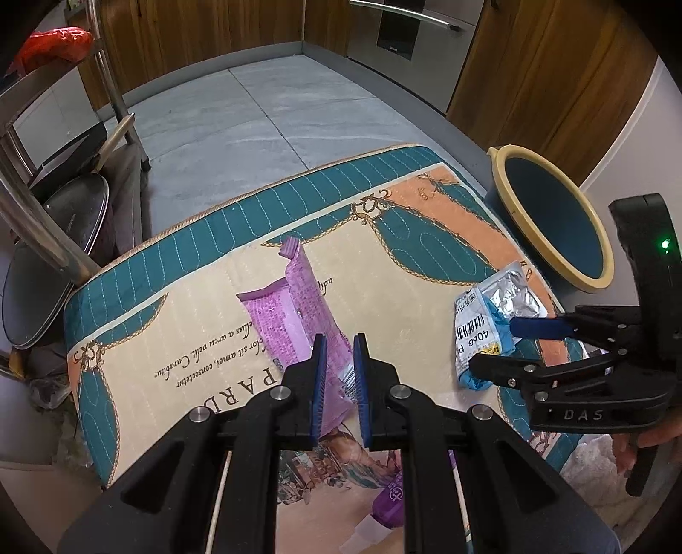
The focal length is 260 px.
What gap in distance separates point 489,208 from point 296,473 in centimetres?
33.0

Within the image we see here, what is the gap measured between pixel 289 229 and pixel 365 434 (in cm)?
19.6

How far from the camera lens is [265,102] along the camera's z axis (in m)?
0.769

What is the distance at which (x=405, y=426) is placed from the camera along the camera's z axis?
0.066 m

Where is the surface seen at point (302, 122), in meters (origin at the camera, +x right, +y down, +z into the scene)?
(-0.108, -0.489, 0.707)

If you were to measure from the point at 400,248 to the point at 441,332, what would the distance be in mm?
85

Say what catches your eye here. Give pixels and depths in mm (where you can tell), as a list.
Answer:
- bin (550, 221): 373 mm
- purple wrapper (294, 311)
- quilted cushion (213, 238): 222 mm

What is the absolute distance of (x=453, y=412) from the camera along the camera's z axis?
0.234 ft

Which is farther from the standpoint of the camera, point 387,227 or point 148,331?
point 387,227

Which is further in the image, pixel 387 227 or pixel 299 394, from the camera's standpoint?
pixel 387 227

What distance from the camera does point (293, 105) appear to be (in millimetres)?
764

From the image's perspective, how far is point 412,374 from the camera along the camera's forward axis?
0.188 m

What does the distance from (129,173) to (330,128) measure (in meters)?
0.576

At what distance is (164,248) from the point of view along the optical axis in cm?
21.2

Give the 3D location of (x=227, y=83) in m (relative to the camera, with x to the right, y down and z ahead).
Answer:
(-0.504, -0.901, 0.869)

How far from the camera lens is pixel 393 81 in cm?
71.7

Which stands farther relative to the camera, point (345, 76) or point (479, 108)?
point (345, 76)

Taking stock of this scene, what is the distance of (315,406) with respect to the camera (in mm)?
77
